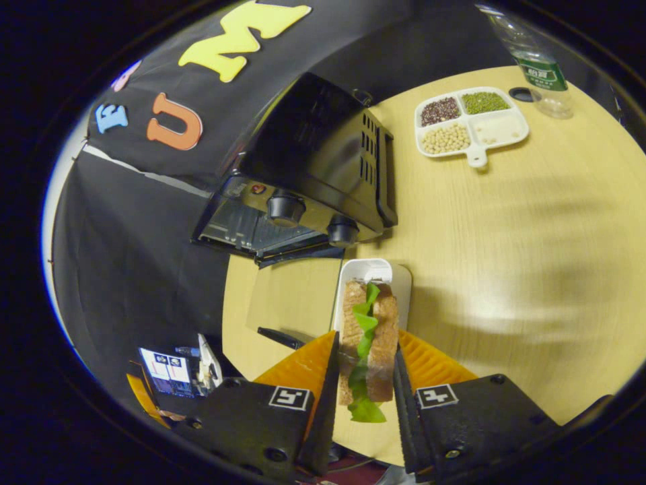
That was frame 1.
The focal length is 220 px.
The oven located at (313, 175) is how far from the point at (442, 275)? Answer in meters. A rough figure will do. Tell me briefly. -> Somewhere around 0.17m.
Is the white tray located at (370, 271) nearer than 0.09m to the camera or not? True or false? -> False.
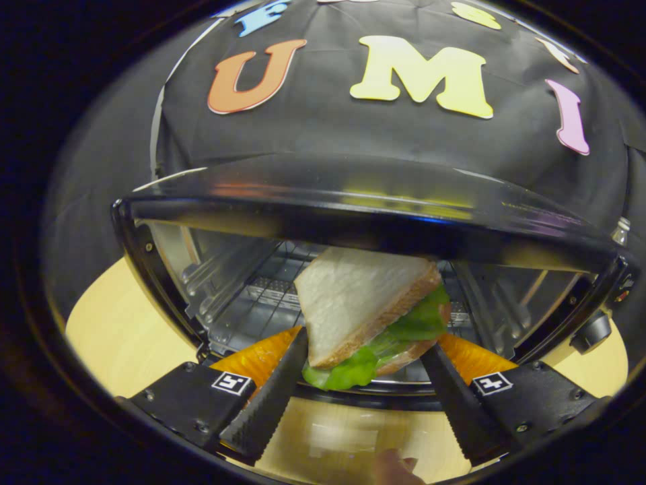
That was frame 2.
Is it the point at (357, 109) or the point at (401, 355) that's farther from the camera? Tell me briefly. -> It's the point at (357, 109).
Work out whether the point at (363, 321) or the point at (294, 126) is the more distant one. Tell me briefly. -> That would be the point at (294, 126).
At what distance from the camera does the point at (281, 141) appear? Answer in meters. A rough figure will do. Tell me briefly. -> Close to 0.50m.
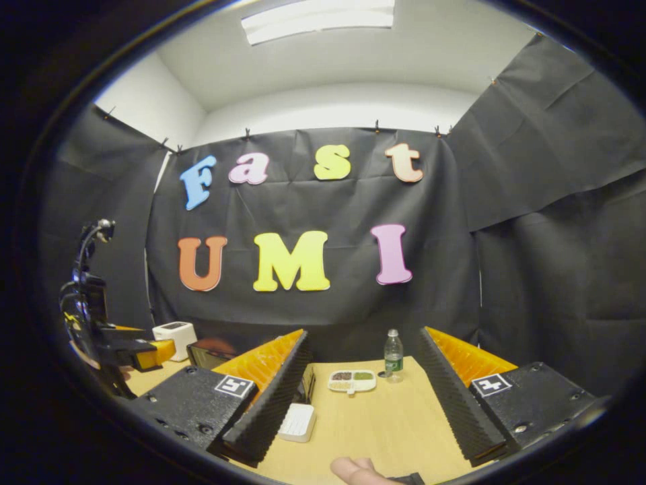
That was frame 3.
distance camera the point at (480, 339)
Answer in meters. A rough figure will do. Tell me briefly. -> Approximately 0.75m.
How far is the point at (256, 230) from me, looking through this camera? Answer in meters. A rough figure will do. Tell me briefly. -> Depth: 1.08m.
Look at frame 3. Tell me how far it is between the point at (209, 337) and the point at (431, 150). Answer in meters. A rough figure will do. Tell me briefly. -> They're about 1.71m apart.
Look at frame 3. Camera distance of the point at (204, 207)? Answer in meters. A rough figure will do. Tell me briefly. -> It's roughly 1.11m from the lens.
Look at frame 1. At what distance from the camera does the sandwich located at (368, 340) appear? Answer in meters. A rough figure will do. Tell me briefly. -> It's roughly 0.11m from the lens.
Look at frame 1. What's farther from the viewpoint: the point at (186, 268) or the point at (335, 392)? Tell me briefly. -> The point at (186, 268) is further away.
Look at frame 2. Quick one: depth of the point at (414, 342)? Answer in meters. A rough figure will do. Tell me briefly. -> It's about 0.11m away.
